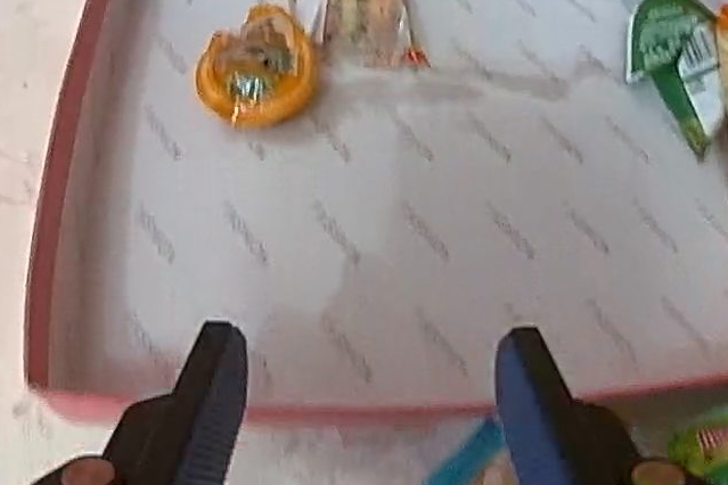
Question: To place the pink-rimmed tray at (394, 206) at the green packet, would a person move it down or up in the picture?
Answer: Up

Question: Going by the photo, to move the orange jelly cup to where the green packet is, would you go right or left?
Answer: Right

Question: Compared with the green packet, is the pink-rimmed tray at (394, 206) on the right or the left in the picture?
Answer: Left

